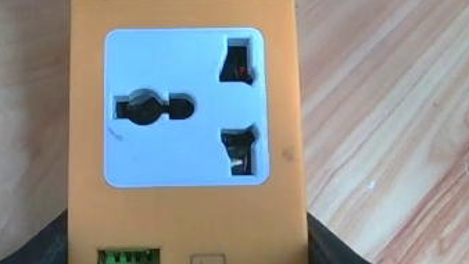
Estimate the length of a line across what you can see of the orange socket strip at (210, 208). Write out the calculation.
Real span ≈ 4.7 cm
Edge pixels: (68, 208), (304, 208)
Apparent span = 304 − 68 = 236 px
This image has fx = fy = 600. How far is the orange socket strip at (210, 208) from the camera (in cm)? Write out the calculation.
Depth = focal length × real span ÷ apparent span = 600 × 4.7 ÷ 236 = 11.9 cm
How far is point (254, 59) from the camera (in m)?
0.126
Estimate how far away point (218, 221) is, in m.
0.120
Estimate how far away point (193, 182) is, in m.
0.121
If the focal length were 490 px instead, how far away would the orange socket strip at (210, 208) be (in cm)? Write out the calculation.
Depth = focal length × real span ÷ apparent span = 490 × 4.7 ÷ 236 = 9.8 cm
